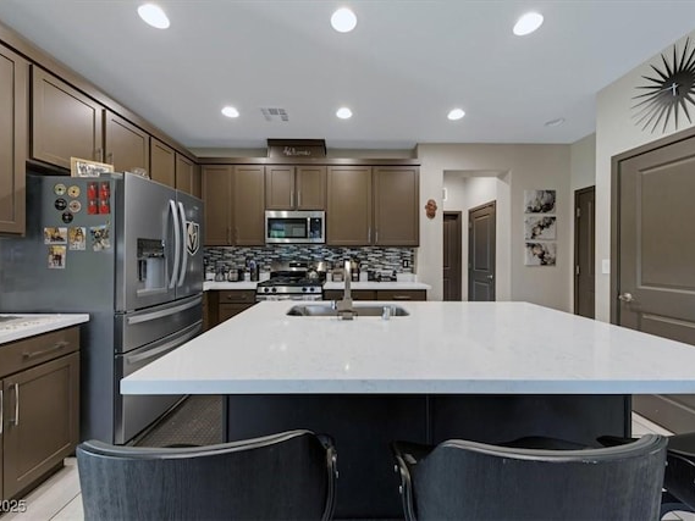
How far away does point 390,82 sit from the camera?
9.39 feet

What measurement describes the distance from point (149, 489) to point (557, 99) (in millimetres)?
3906

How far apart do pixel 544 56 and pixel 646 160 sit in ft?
3.58

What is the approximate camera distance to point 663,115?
2441 millimetres

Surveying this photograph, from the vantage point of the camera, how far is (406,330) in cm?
148

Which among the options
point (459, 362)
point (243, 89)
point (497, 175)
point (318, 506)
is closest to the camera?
point (318, 506)

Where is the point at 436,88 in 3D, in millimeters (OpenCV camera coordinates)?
(766, -1477, 2960)

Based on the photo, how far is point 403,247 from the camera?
4.54 metres

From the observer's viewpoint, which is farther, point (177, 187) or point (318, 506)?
point (177, 187)

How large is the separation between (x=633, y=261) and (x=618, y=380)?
8.00 feet

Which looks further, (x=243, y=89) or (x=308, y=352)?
(x=243, y=89)

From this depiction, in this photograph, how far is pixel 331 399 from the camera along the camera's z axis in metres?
1.32

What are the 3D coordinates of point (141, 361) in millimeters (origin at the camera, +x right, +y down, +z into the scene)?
(-1376, 677, 2303)

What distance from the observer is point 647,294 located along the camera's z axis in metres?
2.59

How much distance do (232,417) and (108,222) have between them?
1.58 meters

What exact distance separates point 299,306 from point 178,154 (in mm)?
2675

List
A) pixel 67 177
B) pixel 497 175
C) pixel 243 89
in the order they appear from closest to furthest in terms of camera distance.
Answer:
1. pixel 67 177
2. pixel 243 89
3. pixel 497 175

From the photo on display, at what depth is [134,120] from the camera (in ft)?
10.0

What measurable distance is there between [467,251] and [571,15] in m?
4.37

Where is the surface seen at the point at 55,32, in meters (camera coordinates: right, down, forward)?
(-1.90, -1.49, 2.25)

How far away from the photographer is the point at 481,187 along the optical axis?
18.5 feet

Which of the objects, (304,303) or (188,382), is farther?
(304,303)

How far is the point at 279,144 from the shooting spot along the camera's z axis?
4276 mm
